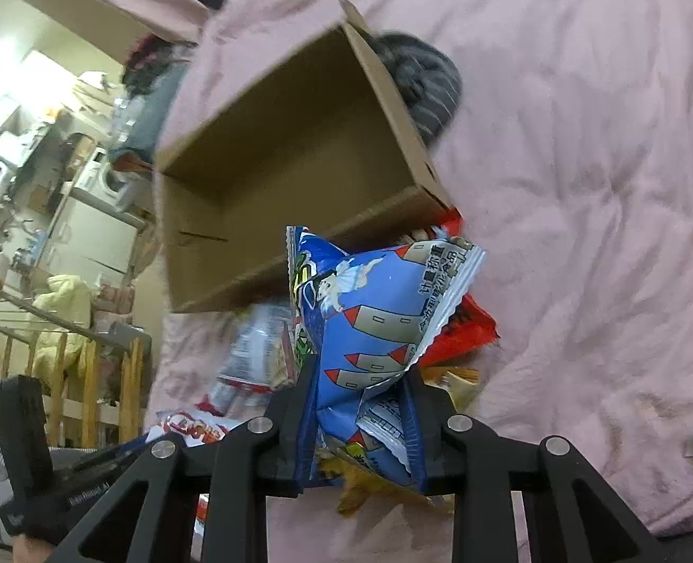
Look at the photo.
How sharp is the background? The room in the background is blurry.
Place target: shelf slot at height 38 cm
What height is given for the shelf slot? The shelf slot's height is given as 38 cm.
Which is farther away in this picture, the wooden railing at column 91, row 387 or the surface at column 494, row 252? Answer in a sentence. My answer is the wooden railing at column 91, row 387.
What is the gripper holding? A blue snack packet
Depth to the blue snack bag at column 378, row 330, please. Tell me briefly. 3.7 inches, roughly.
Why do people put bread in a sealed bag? A sealed bag keeps the bread from drying out and going stale quickly.
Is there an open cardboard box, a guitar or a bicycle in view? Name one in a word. Box
